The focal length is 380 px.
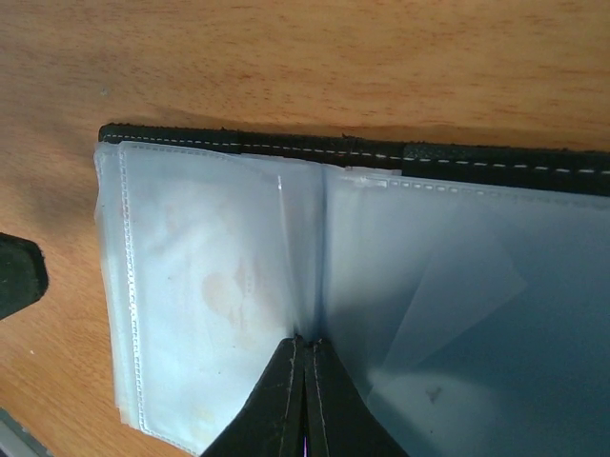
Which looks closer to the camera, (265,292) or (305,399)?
(305,399)

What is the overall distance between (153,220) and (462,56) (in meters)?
0.086

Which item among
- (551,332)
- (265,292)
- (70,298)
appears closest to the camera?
(551,332)

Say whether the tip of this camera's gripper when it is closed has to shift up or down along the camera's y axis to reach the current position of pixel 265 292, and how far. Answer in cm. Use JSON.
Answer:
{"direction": "up", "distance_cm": 1.7}

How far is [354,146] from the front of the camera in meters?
0.078

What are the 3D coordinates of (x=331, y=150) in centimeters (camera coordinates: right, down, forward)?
(0.6, -1.6, 8.0)

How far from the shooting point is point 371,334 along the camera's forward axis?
0.263ft

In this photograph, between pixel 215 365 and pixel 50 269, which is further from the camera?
pixel 50 269

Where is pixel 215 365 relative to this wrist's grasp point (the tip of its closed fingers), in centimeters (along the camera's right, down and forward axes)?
(-2.5, 0.6, 1.1)

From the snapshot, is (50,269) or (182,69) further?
(50,269)

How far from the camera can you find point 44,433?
0.211 meters

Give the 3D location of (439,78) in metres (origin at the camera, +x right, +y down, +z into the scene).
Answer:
(0.026, -0.027, 0.069)

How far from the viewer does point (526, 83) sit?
6.3 cm

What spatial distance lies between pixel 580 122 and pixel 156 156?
0.093m

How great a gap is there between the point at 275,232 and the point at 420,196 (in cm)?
3.4

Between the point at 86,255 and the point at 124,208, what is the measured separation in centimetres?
5.1

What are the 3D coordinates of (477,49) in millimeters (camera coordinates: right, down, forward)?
(31, -31, 65)

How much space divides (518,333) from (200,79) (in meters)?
0.092

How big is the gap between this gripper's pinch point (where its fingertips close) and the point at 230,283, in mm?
27

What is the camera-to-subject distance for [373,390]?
0.081 metres

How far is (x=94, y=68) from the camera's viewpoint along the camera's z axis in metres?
0.118

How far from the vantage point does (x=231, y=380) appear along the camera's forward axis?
10.4cm

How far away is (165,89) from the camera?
0.343 feet

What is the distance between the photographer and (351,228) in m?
0.078

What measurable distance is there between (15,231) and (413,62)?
18.8cm

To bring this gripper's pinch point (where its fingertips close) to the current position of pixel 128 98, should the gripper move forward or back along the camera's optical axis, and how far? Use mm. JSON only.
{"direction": "forward", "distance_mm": 18}

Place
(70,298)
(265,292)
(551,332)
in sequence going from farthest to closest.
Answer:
(70,298) > (265,292) > (551,332)
